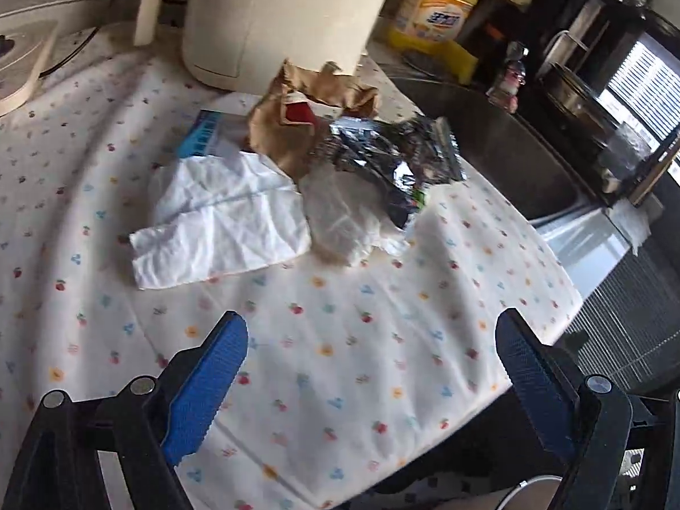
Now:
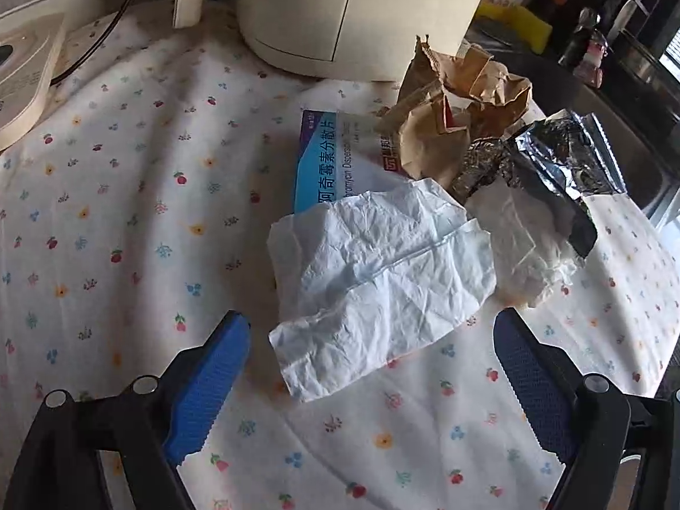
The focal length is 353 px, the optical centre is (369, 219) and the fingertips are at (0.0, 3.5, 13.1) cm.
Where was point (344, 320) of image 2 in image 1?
[176, 232]
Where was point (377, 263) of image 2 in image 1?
[208, 202]
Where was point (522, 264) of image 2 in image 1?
[337, 226]
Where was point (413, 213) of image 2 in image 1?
[239, 171]
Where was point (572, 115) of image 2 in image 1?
[421, 119]
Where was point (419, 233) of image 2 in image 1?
[241, 185]
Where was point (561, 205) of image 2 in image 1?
[381, 184]
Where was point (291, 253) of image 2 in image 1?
[156, 191]
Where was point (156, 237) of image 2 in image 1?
[86, 179]
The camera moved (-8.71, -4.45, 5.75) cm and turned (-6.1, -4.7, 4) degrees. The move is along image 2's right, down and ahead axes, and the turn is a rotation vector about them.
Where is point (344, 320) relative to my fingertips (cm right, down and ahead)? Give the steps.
Match in image 1: (176, 232)
Lens distortion: too large to triangulate
Estimated depth ≈ 13.5 cm
Right of the camera = (x − centre x) × depth / focal length = (344 − 369) × 13.5 / 353 = -1.0 cm
Down from the camera = (y − centre y) × depth / focal length = (320 − 219) × 13.5 / 353 = 3.9 cm
Offset = (right, down, depth) − fingertips = (-1.0, 3.9, 13.5) − (0.0, 3.5, 13.1) = (-1.0, 0.4, 0.4) cm
Between the fingers? yes
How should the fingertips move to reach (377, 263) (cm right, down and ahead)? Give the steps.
Match in image 1: (208, 202)
Lens distortion: too large to triangulate
Estimated depth ≈ 14.8 cm
Right of the camera = (x − centre x) × depth / focal length = (377 − 369) × 14.8 / 353 = 0.3 cm
Down from the camera = (y − centre y) × depth / focal length = (263 − 219) × 14.8 / 353 = 1.8 cm
Offset = (right, down, depth) − fingertips = (0.3, 1.8, 14.8) − (0.0, 3.5, 13.1) = (0.3, -1.7, 1.7) cm
Between the fingers? no
